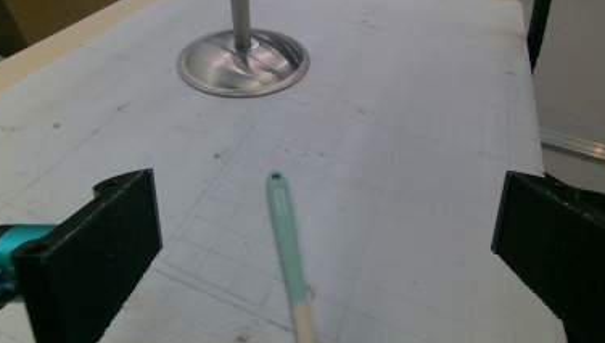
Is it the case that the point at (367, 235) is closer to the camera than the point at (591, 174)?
Yes
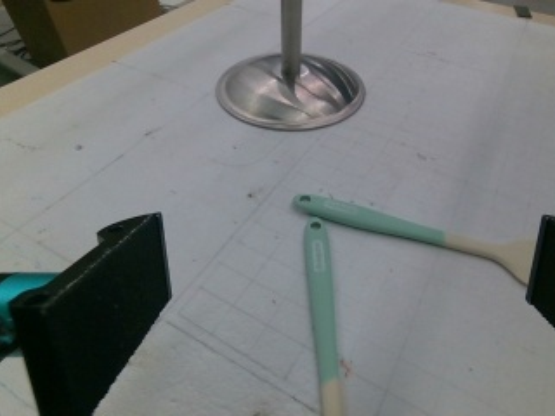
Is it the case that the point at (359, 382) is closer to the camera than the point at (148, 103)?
Yes
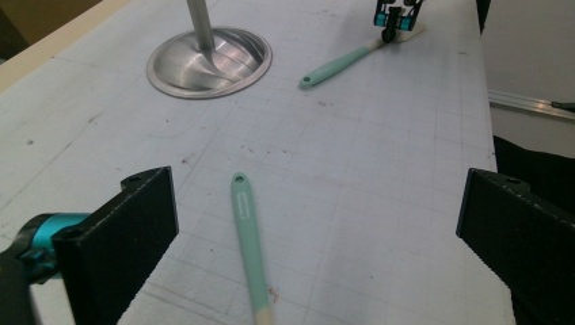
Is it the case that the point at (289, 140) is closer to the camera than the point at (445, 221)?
No
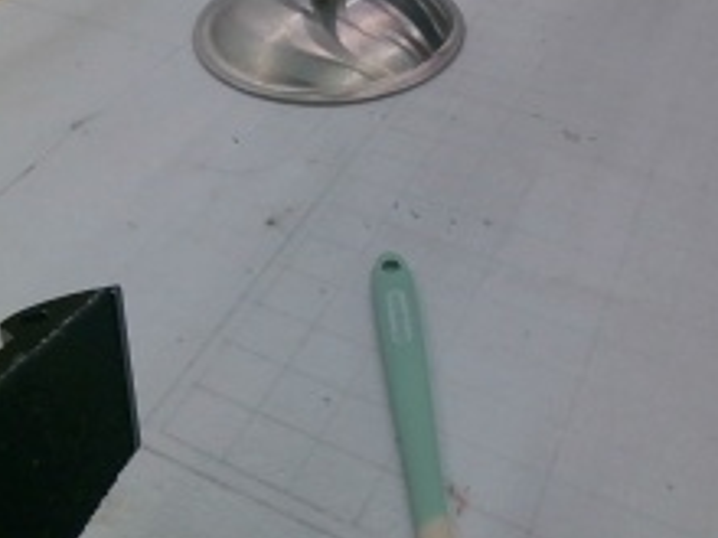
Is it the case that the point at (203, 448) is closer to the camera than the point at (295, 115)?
Yes
